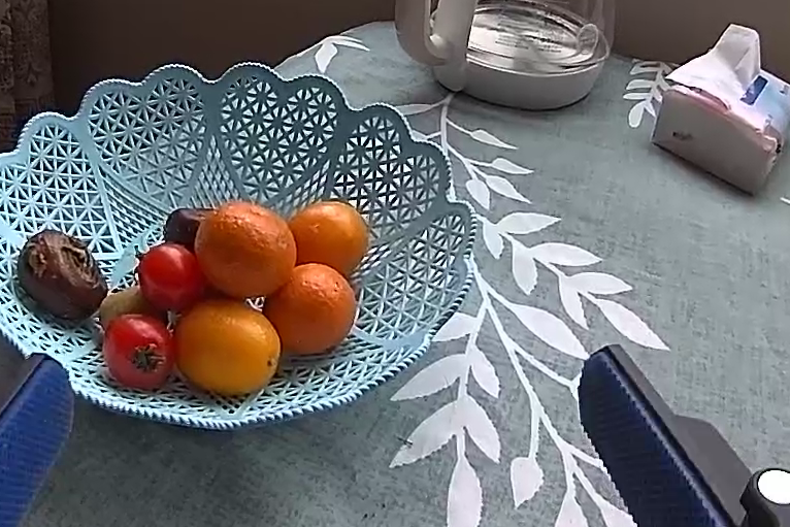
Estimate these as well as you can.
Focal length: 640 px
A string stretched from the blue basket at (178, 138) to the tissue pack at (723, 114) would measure 35.7 centimetres.
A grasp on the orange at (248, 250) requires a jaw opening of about 3.8 centimetres.
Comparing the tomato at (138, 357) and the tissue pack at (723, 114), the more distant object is the tissue pack.
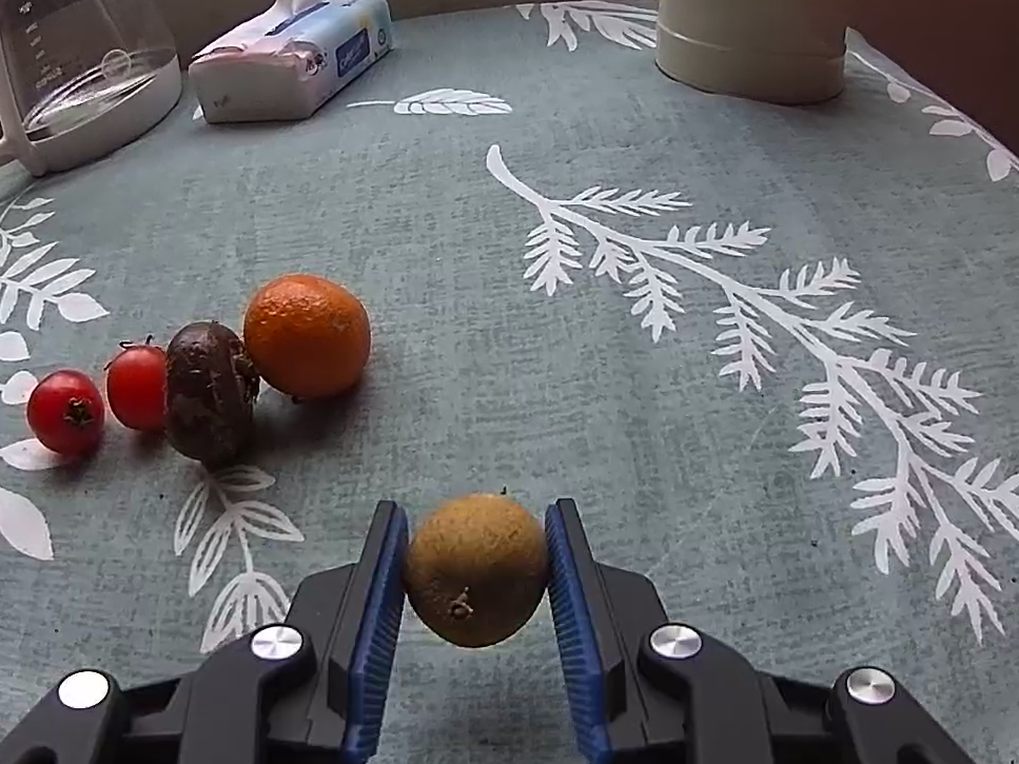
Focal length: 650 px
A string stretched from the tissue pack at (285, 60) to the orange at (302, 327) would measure 24.9 centimetres.
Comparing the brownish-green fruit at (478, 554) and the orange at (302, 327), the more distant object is the orange.
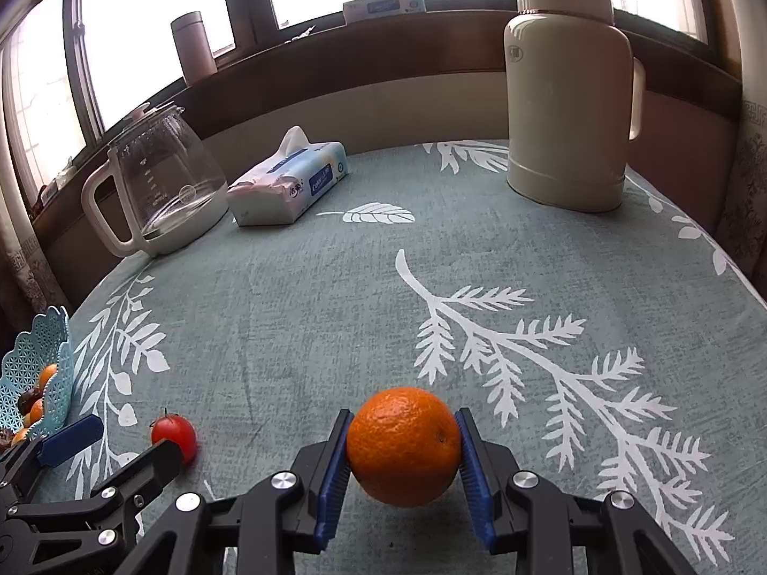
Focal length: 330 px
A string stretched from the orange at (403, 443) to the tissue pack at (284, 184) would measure 29.4 centimetres.
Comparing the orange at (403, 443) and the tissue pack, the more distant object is the tissue pack.
